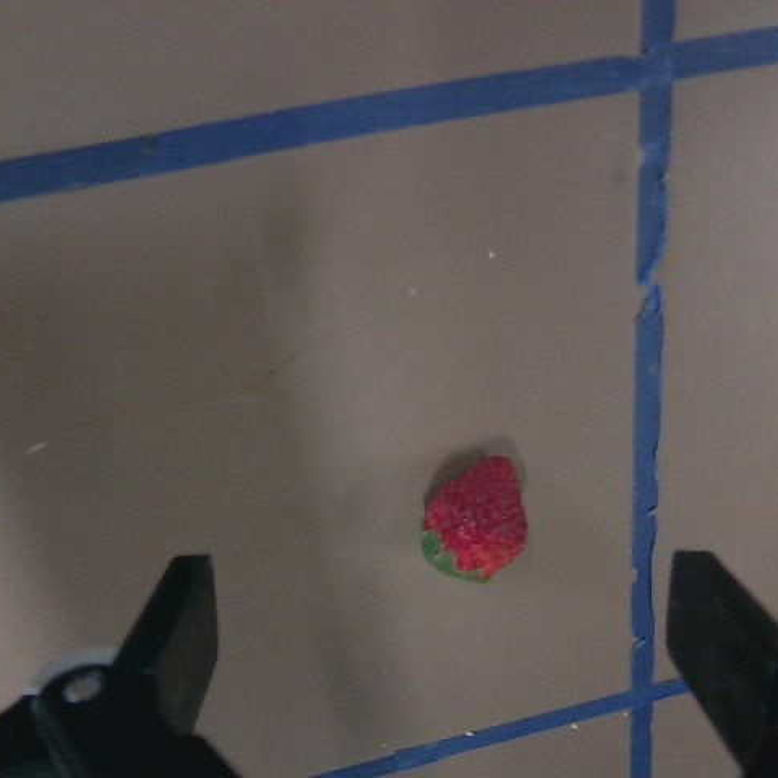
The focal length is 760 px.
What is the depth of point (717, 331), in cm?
24.6
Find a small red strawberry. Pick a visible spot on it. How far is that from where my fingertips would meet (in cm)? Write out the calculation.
Where the fingertips would meet: pixel (440, 570), depth ≈ 15.9 cm
Small red strawberry: pixel (475, 522), depth ≈ 22.7 cm
Forward = object depth - fingertip depth = 22.7 - 15.9 = 6.8 cm
Right of the fingertips ≈ 1.6 cm
Down from the fingertips ≈ 0.2 cm
Distance = √(forward² + right² + down²) = √(6.8² + 1.6² + 0.2²) = 7.0 cm
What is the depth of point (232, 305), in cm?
21.2
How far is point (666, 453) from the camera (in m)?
0.262
